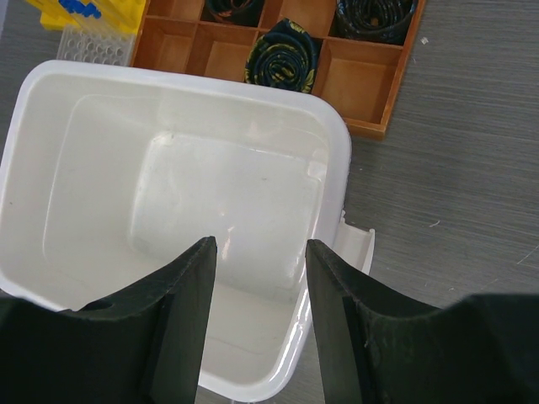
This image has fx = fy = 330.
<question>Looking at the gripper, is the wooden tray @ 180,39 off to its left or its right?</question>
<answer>left</answer>
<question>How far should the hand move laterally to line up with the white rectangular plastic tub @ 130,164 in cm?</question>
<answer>19.0 cm to the left</answer>
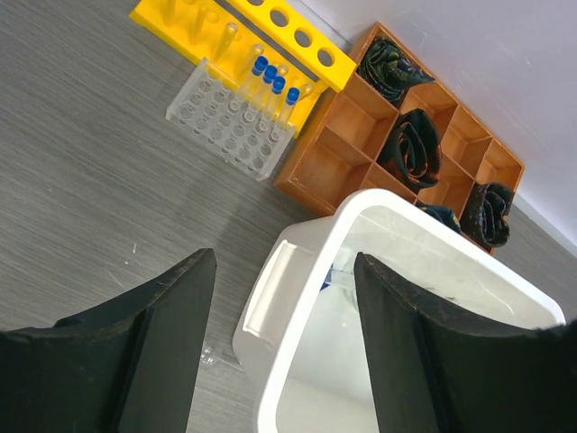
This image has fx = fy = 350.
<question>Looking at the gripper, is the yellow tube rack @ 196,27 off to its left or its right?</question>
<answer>left</answer>
